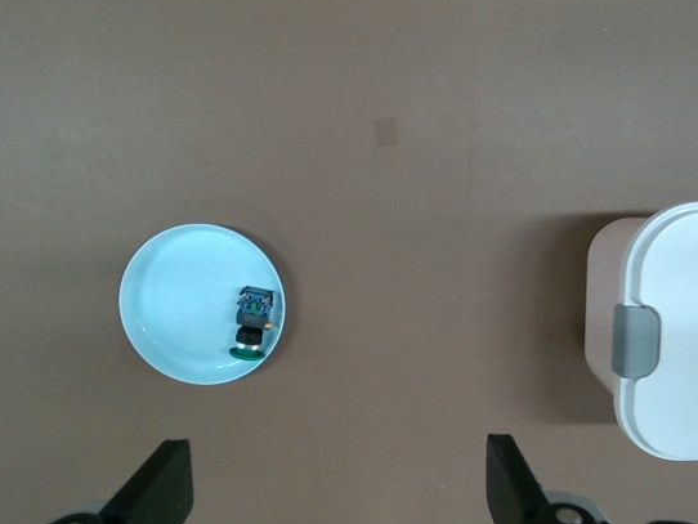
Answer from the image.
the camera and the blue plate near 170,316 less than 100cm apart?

Yep.

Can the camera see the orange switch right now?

Nope.

